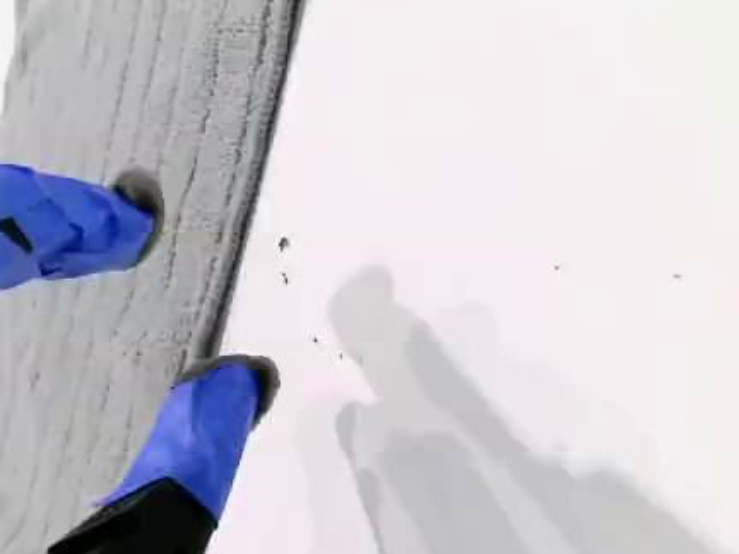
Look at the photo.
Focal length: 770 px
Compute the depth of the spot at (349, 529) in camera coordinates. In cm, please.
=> 15.3 cm.
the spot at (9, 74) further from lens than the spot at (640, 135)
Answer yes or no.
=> Yes.
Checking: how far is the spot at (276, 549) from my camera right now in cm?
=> 17.0 cm.
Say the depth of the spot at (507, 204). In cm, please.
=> 13.8 cm.
